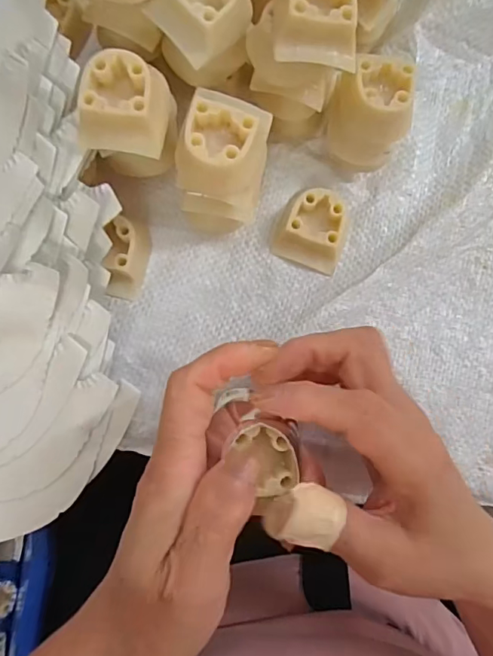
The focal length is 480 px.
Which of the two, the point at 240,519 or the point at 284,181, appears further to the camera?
the point at 284,181

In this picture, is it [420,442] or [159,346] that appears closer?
[420,442]

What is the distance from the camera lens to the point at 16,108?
0.744 ft

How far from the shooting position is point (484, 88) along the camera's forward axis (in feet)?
0.942

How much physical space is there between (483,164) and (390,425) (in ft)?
0.629

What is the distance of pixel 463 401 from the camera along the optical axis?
0.264m

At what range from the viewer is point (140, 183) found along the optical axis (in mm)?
269

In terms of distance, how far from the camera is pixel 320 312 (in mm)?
260

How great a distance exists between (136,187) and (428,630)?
13.94 inches

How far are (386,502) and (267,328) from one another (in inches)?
4.49

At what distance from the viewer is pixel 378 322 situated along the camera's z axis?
0.267 metres

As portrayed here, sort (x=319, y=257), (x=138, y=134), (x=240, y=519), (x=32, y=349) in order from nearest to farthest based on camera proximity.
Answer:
(x=240, y=519), (x=138, y=134), (x=32, y=349), (x=319, y=257)

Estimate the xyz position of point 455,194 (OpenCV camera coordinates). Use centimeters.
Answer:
(12.3, -7.8, 27.1)

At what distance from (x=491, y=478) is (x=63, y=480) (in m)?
0.231

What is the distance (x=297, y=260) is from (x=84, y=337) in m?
0.120

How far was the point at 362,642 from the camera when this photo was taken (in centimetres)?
26.9

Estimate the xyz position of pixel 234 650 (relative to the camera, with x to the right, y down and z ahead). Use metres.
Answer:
(-0.006, 0.181, 0.267)

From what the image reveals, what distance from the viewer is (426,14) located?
27.3 centimetres

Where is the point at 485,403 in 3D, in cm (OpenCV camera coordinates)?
(13.8, 4.3, 26.4)

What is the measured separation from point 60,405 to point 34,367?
2.3 cm

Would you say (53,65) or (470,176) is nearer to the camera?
(53,65)

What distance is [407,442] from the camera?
0.556 feet

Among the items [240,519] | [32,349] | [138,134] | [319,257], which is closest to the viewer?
[240,519]
